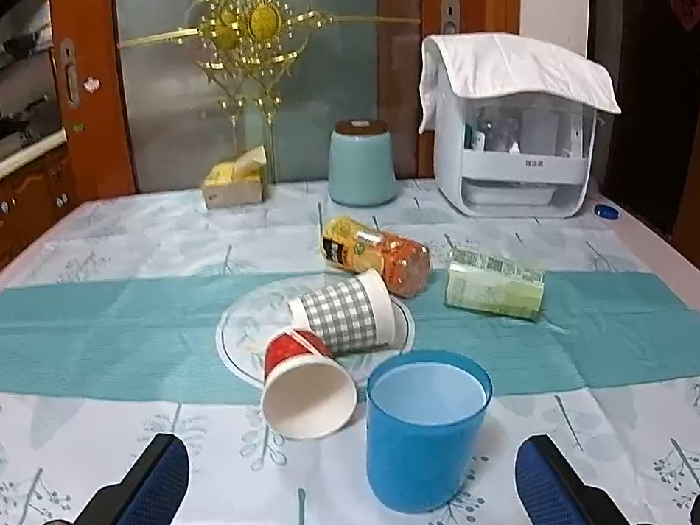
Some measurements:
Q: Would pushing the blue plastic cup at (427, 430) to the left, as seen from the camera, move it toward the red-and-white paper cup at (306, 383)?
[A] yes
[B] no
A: A
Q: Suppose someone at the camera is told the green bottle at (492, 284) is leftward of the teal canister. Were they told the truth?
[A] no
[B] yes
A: A
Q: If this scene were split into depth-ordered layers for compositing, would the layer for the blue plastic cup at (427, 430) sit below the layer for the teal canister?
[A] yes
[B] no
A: B
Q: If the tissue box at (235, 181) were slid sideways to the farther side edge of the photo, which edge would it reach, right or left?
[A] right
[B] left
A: A
